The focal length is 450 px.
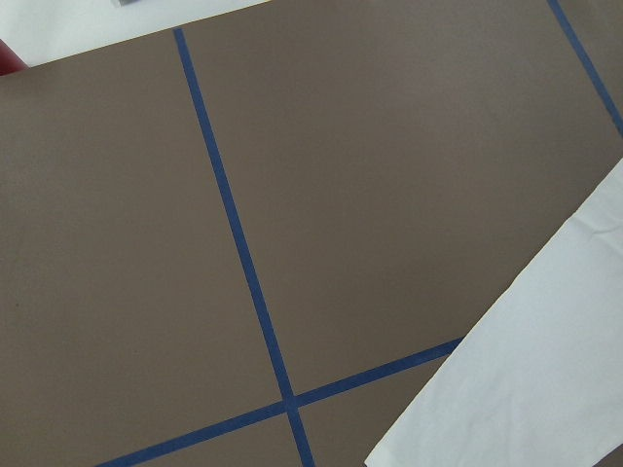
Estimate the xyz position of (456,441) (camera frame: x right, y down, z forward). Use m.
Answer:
(0.122, 0.174, 0.384)

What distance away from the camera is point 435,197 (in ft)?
1.436

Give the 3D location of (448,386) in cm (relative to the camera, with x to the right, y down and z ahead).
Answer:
(11.9, 13.1, 39.5)

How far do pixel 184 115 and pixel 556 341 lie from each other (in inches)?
16.23

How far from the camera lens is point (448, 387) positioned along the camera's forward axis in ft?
1.295

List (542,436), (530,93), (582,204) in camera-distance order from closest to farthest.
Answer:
(542,436), (582,204), (530,93)

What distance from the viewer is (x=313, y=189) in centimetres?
43.9

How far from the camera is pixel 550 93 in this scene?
1.529ft

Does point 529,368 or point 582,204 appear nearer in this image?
point 529,368

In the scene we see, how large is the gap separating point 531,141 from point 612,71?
12.7 cm

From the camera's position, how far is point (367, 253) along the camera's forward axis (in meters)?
0.424

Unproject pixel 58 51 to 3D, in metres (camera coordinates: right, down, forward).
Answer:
(-0.307, -0.225, 0.548)

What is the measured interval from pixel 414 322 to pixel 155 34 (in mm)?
396

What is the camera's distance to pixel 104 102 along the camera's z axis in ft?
1.507

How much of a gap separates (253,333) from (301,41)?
305mm

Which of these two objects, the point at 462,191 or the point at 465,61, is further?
the point at 465,61

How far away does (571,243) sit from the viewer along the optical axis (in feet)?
1.399

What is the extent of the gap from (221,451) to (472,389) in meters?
0.222

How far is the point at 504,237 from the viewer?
42.8 cm

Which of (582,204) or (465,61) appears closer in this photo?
(582,204)

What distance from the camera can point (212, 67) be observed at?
47.0 cm

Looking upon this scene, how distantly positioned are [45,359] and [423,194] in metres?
0.377

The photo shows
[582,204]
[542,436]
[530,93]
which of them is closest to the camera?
[542,436]
